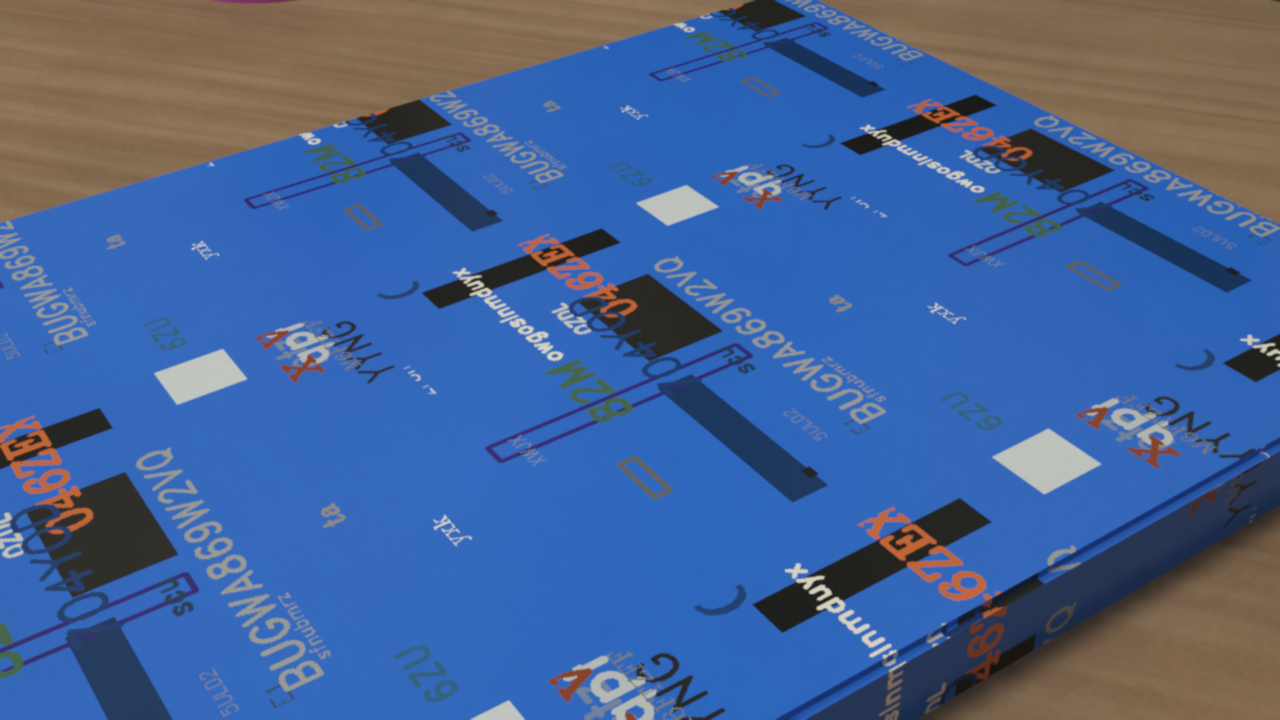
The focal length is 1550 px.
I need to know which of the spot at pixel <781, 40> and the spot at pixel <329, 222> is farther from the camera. the spot at pixel <781, 40>
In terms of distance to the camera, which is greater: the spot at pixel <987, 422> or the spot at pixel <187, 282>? the spot at pixel <187, 282>
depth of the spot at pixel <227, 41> about 30.9 centimetres
